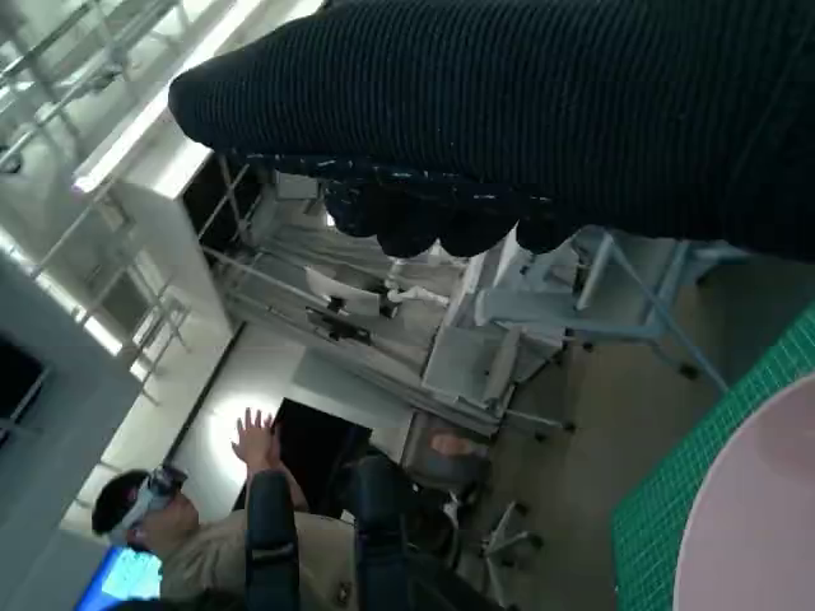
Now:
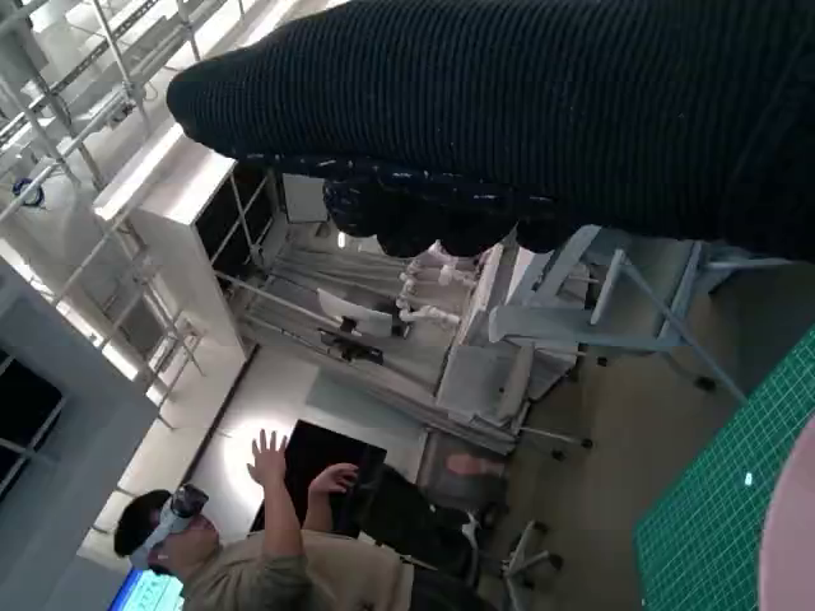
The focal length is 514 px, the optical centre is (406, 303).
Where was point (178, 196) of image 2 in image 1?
[165, 168]
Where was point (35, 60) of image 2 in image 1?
[12, 20]
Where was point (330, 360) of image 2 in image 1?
[317, 339]
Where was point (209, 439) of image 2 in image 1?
[194, 416]
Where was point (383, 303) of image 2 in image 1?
[372, 283]
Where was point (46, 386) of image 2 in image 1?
[26, 360]
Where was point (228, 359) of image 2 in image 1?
[214, 336]
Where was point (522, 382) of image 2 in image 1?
[508, 365]
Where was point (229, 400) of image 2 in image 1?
[215, 377]
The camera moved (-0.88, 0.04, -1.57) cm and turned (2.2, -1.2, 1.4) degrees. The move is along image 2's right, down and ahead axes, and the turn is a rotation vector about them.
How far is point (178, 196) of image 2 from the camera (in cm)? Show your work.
Match in image 1: (165, 168)
Lens distortion: small
Corrected for the turn = (165, 168) rotated by (-2.2, 1.2, -1.4) degrees = (177, 196)
Shift in x = 177 - 178 = -1 px, too small to triangulate
Depth by eye ≈ 301.4 cm
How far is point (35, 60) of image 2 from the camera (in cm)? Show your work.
Match in image 1: (12, 20)
Lens distortion: small
Corrected for the turn = (12, 20) rotated by (-2.2, 1.2, -1.4) degrees = (30, 58)
Shift in x = 30 - 35 = -5 px, too small to triangulate
Depth by eye ≈ 219.6 cm
